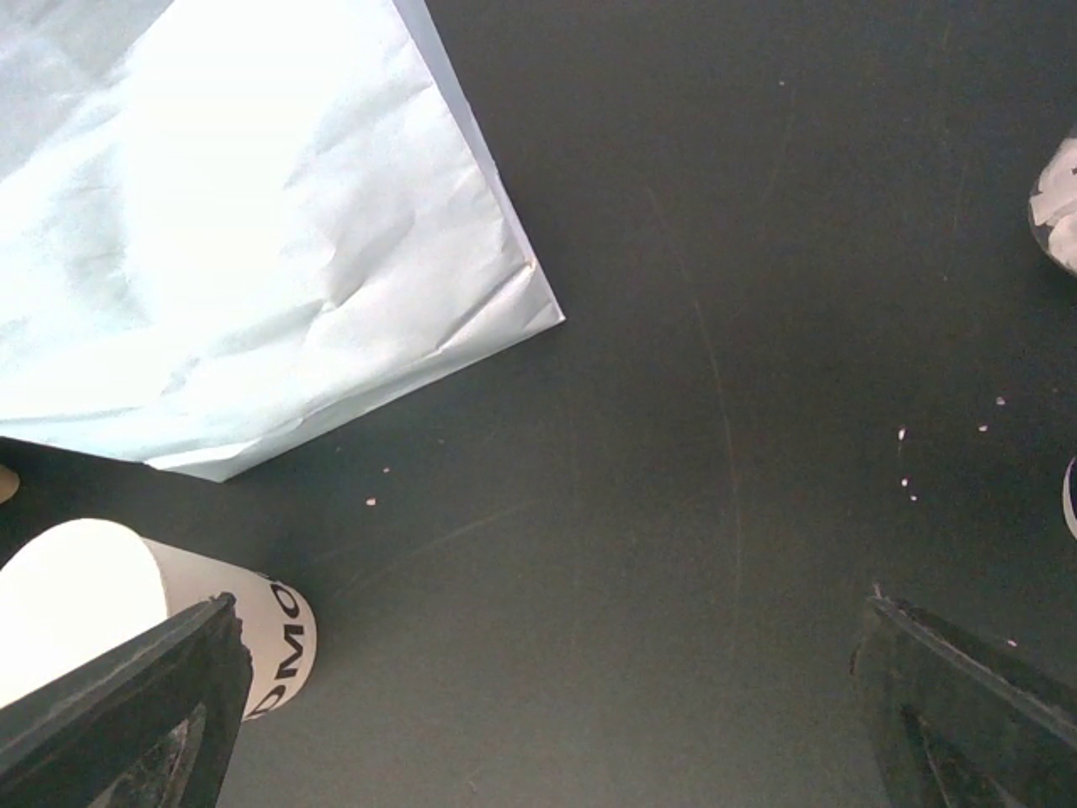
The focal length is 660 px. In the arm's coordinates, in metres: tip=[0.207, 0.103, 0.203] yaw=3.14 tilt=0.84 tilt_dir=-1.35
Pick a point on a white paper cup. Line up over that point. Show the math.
White paper cup: at (88, 584)
Spot straight below the gripper: (661, 647)
Gap right in the picture ~ -0.189 m
Gap up in the picture ~ 0.019 m
Picture right, in the arm's axes = (cos(yaw), sin(yaw)) = (cos(3.14), sin(3.14)) = (-1.000, 0.002)
Picture up, in the arm's axes = (-sin(yaw), cos(yaw)) = (-0.002, -1.000)
Move = gap right * picture right + gap up * picture up = -0.189 * (-1.000, 0.002) + 0.019 * (-0.002, -1.000) = (0.189, -0.019) m
New position = tip + move = (0.207, 0.103) + (0.189, -0.019) = (0.396, 0.084) m
Length of the move = sqrt(0.189**2 + (-0.019)**2) = 0.190 m
Lined up before the move (within 0.02 m)? 0.190 >= 0.02, so no
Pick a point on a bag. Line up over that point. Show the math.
Bag: at (263, 236)
Spot straight below the gripper: (661, 647)
Gap right in the picture ~ -0.098 m
Gap up in the picture ~ 0.115 m
Picture right, in the arm's axes = (cos(yaw), sin(yaw)) = (cos(3.14), sin(3.14)) = (-1.000, 0.002)
Picture up, in the arm's axes = (-sin(yaw), cos(yaw)) = (-0.002, -1.000)
Move = gap right * picture right + gap up * picture up = -0.098 * (-1.000, 0.002) + 0.115 * (-0.002, -1.000) = (0.098, -0.115) m
New position = tip + move = (0.207, 0.103) + (0.098, -0.115) = (0.305, -0.012) m
Length of the move = sqrt(0.098**2 + (-0.115)**2) = 0.151 m
Lined up before the move (within 0.02 m)? 0.151 >= 0.02, so no
